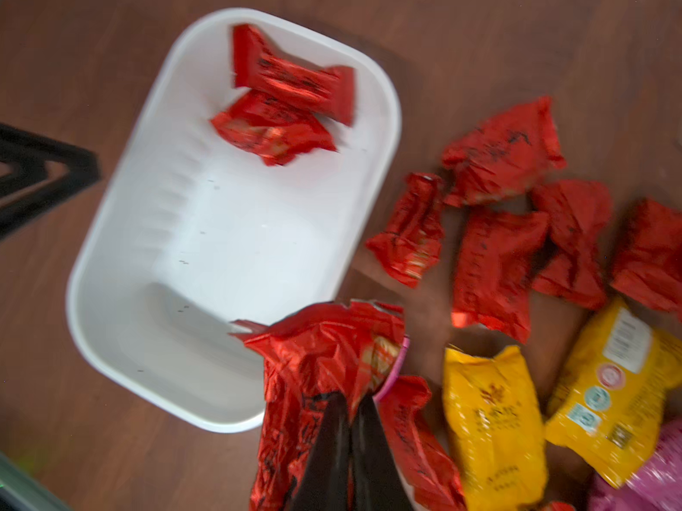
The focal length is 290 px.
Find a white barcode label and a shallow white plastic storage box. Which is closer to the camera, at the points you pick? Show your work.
White barcode label: at (629, 342), depth ≈ 20.0 cm
Shallow white plastic storage box: at (220, 238), depth ≈ 25.2 cm
Depths: 20.0 < 25.2
Closer to the camera: white barcode label
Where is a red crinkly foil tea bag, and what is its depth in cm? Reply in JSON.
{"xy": [669, 247], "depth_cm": 20.7}
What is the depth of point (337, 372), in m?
0.09
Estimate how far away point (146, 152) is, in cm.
21.1
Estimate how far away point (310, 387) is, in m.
0.09
